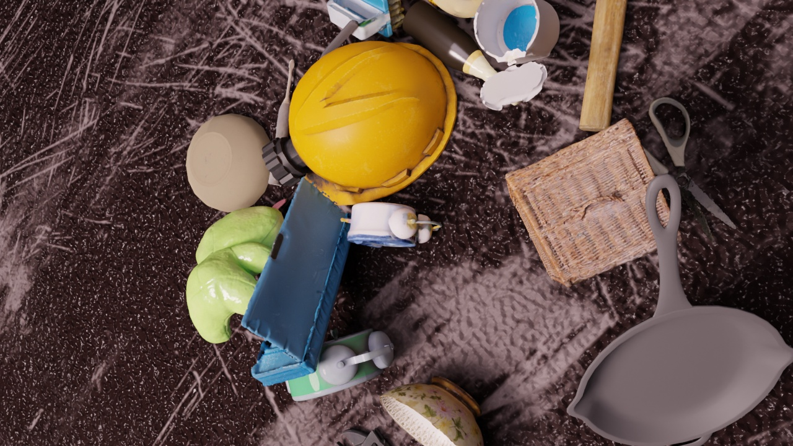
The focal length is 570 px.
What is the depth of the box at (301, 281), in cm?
69.3
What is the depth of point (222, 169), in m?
0.834
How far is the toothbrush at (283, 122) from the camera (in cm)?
83.2
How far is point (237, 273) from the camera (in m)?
0.723
